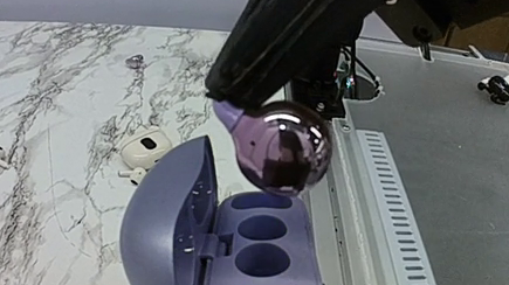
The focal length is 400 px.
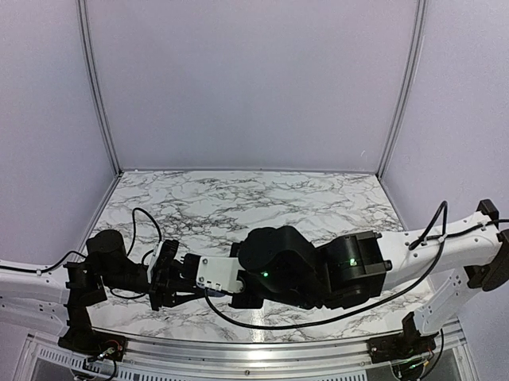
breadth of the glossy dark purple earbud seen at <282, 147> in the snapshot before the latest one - 1.8 centimeters
